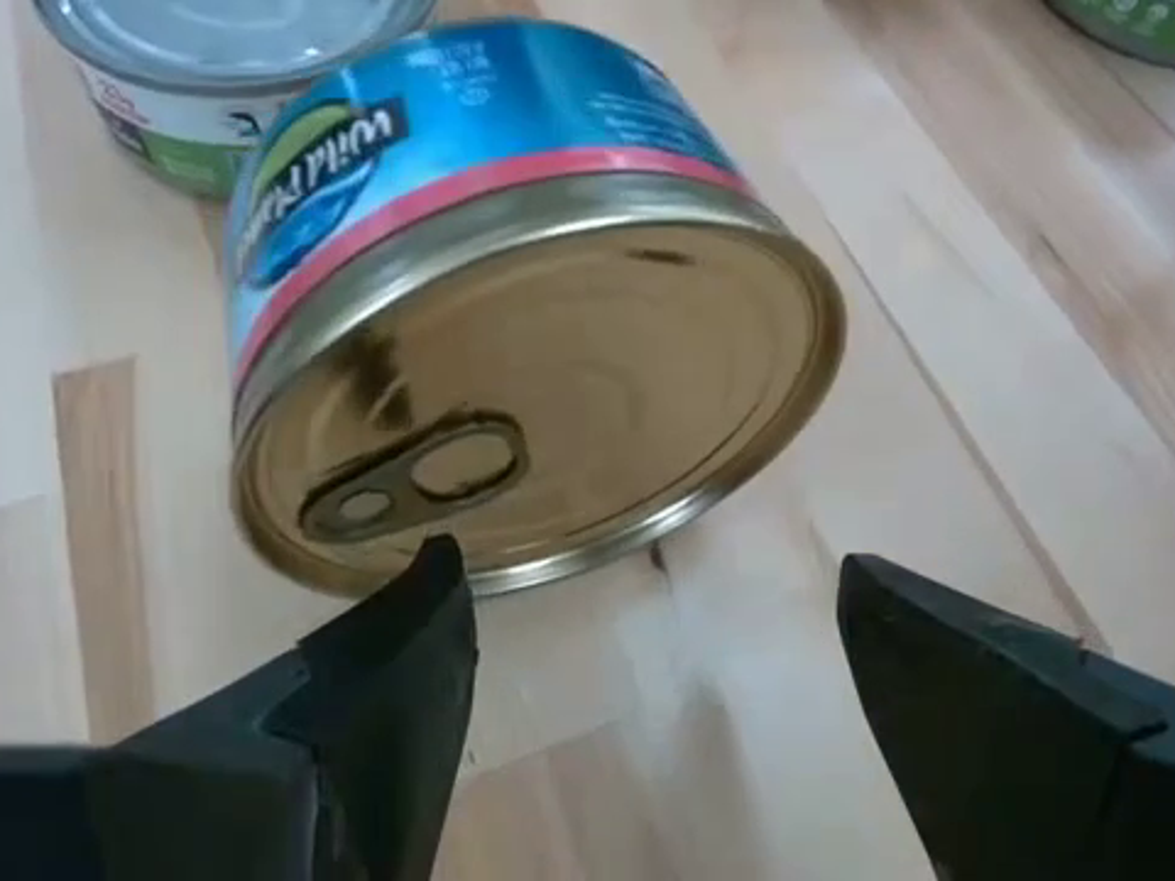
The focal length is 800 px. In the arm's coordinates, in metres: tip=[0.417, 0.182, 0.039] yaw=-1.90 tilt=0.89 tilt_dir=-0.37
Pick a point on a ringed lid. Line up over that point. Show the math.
Ringed lid: at (532, 407)
Going straight down, the gripper lands at: (644, 656)
Gap right in the image: about -0.020 m
Gap up in the image: about 0.015 m
Image right, in the arm's axes = (cos(yaw), sin(yaw)) = (cos(-1.90), sin(-1.90)) = (-0.323, -0.946)
Image up, in the arm's axes = (-sin(yaw), cos(yaw)) = (0.946, -0.323)
Move = gap right * image right + gap up * image up = -0.020 * (-0.323, -0.946) + 0.015 * (0.946, -0.323) = (0.021, 0.014) m
Target = tip + move = (0.417, 0.182) + (0.021, 0.014) = (0.438, 0.196) m
Length of the move = sqrt(0.021^2 + 0.014^2) = 0.025 m
Lined up before moving (within 0.02 m)? 0.025 >= 0.02, so no
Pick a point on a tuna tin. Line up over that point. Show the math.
Tuna tin: at (1159, 37)
Going straight down, the gripper lands at: (644, 656)
Gap right in the image: about 0.159 m
Gap up in the image: about 0.187 m
Image right, in the arm's axes = (cos(yaw), sin(yaw)) = (cos(-1.90), sin(-1.90)) = (-0.323, -0.946)
Image up, in the arm's axes = (-sin(yaw), cos(yaw)) = (0.946, -0.323)
Move = gap right * image right + gap up * image up = 0.159 * (-0.323, -0.946) + 0.187 * (0.946, -0.323) = (0.126, -0.211) m
Target = tip + move = (0.417, 0.182) + (0.126, -0.211) = (0.543, -0.029) m
Length of the move = sqrt(0.126^2 + (-0.211)^2) = 0.246 m
Lined up before moving (within 0.02 m)? 0.246 >= 0.02, so no
